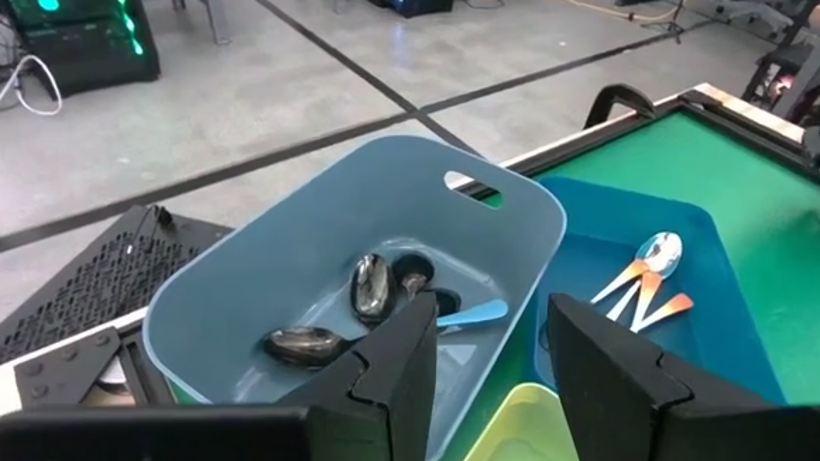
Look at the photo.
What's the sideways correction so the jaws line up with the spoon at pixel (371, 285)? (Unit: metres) Approximately 0.080 metres left.
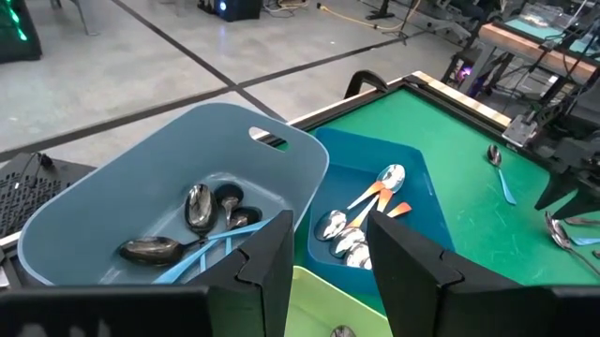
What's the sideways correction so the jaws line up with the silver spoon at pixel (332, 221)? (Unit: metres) Approximately 0.031 metres right.
